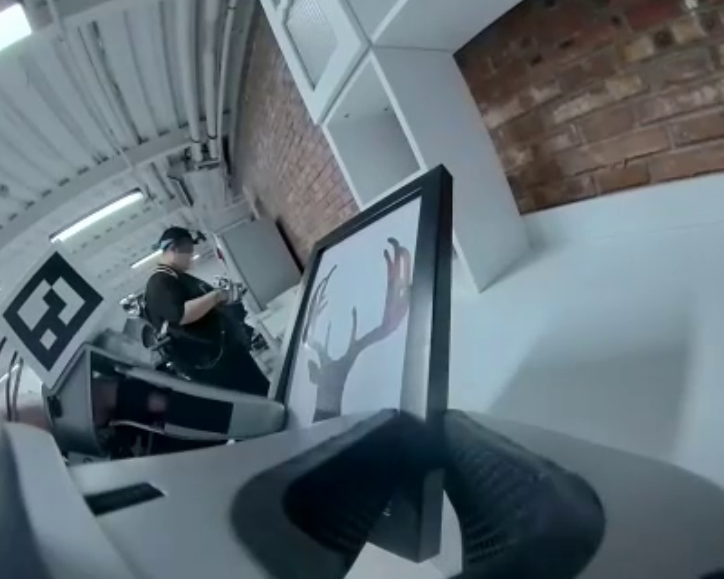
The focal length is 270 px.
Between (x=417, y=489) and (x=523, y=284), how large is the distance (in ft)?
1.379

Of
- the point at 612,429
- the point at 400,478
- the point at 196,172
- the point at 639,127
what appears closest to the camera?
the point at 400,478

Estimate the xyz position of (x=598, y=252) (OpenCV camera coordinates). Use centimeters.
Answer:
(40.5, -6.3, 35.9)

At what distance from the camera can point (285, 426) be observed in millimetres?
172

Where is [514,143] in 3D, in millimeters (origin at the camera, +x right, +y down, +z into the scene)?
(361, -362, 545)

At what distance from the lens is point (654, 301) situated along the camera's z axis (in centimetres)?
19.3

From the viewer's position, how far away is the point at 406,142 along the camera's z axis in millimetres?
739

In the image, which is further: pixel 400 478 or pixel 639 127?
pixel 639 127

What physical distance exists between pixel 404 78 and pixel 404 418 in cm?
54.2

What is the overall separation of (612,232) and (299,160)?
5.486 ft

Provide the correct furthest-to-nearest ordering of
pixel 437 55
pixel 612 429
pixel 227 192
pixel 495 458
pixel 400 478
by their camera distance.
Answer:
pixel 227 192 > pixel 437 55 > pixel 612 429 > pixel 400 478 > pixel 495 458

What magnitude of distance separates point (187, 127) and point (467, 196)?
9.327 feet

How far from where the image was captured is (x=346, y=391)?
13.6cm

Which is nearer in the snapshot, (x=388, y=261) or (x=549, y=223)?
(x=388, y=261)

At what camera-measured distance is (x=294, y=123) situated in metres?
1.447

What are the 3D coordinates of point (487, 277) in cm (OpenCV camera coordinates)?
(24.4, -2.2, 49.4)

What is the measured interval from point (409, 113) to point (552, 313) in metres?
0.407

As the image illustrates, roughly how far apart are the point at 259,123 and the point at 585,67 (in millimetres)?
2166

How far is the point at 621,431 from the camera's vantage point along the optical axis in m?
0.126

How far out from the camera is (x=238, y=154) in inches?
113.42

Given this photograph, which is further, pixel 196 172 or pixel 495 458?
pixel 196 172

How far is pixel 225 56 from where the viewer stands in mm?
1470

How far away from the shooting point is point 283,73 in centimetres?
127.3
